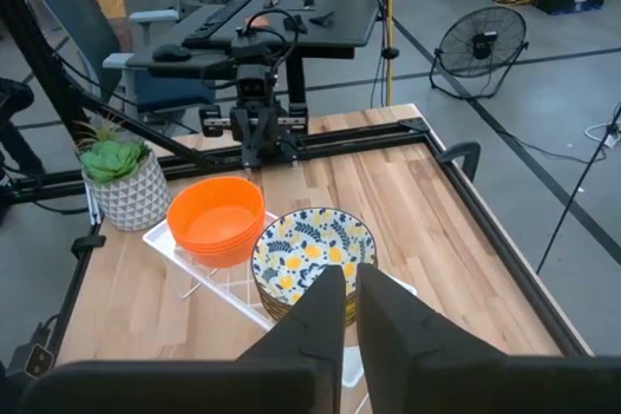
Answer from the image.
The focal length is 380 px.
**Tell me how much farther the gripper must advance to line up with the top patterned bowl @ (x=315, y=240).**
Around 29.7cm

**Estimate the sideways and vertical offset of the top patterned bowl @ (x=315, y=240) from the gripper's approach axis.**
Left 0.9cm, down 12.2cm

